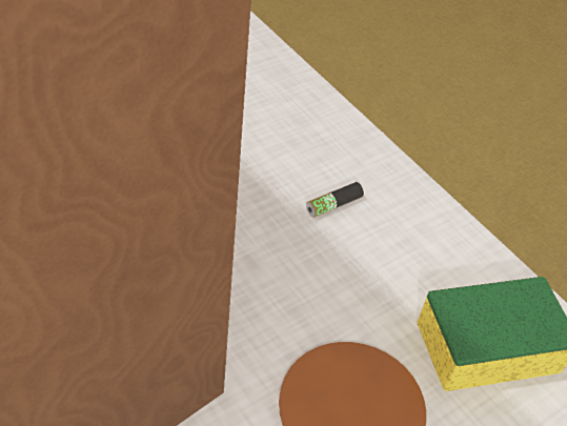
Prompt: The spot at <566, 287> and the battery at <335, 199>: which one is nearer to the camera?
Response: The battery at <335, 199> is nearer the lens.

Prompt: How far apart are the battery at <335, 199> and the coaster at <351, 406> in real space, point to point?
Response: Somewhere around 18cm.

Prompt: I need to know which is nearer the camera, the coaster at <351, 406> or the spot at <532, 69>.
Response: I'd say the coaster at <351, 406>.

Prompt: What's the straight distance from the sponge at <495, 332> over to the spot at <178, 394>?
Response: I'd say 22cm.

Prompt: I'd like the distance from the camera to the sponge at <495, 332>.
Response: It's roughly 54cm from the lens.

Prompt: The spot at <517, 317> — depth?
Response: Close to 55cm.

Prompt: What distance is the spot at <418, 13> from the camera at?
Response: Estimated at 255cm.

Prompt: please estimate depth for the spot at <178, 394>
Response: Roughly 48cm.

